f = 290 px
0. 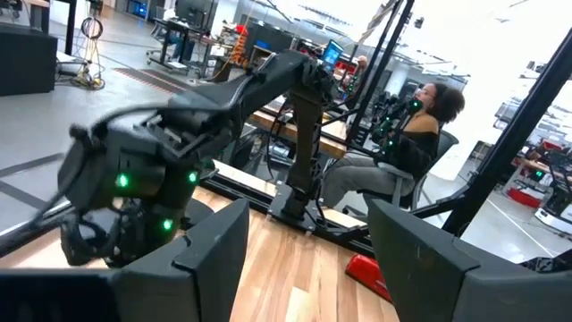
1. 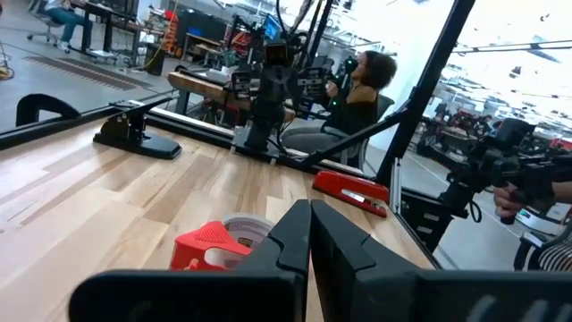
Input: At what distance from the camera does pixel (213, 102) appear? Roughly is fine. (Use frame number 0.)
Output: 0.32 meters.
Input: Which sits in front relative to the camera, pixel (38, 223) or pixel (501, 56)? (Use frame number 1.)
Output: Pixel (38, 223).
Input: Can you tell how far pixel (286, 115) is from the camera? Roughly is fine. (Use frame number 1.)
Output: 0.74 meters.
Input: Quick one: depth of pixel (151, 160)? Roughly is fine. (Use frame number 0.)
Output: 0.27 meters.
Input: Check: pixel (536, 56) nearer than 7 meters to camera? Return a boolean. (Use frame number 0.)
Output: True
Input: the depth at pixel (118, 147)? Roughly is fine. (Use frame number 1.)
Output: 0.55 meters.
